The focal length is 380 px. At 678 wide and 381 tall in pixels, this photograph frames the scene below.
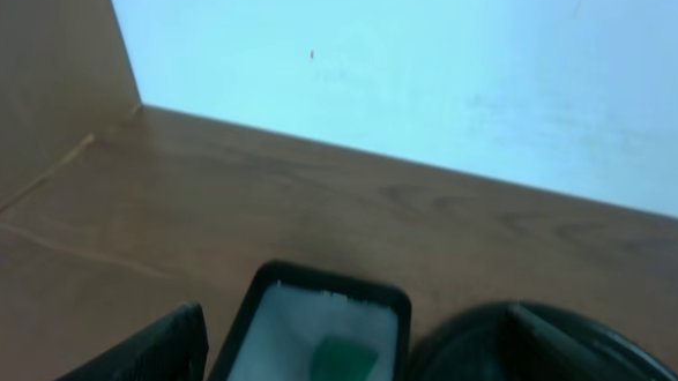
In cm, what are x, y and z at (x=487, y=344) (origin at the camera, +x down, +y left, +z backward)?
(18.4, -17.8, -43.9)

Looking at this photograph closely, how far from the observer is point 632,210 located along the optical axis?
636 millimetres

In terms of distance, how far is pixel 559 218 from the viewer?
60.8 cm

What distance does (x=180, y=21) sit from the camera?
0.625m

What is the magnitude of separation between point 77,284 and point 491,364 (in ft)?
1.640

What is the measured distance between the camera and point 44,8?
1.744 feet

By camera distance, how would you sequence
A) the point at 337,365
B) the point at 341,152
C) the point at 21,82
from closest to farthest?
the point at 337,365 < the point at 21,82 < the point at 341,152

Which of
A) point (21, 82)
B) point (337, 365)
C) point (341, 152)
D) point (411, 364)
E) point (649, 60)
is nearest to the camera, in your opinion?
point (337, 365)

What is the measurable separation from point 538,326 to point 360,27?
545 mm

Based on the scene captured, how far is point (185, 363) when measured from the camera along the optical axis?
8.7cm

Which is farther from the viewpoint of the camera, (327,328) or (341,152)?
(341,152)

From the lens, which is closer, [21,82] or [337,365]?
[337,365]

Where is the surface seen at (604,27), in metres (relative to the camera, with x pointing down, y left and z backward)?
(-0.211, -0.342, -0.467)

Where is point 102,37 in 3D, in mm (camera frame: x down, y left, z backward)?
(-254, 392, -631)

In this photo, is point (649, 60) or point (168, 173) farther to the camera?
point (168, 173)

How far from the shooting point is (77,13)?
58.0 centimetres

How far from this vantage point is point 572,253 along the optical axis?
556mm

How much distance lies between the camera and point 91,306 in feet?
1.448

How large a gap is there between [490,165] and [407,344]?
378mm

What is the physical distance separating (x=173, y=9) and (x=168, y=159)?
0.802ft

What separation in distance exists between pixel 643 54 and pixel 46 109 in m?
0.843

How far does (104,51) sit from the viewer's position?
64.2 centimetres

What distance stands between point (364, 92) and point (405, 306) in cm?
35.1
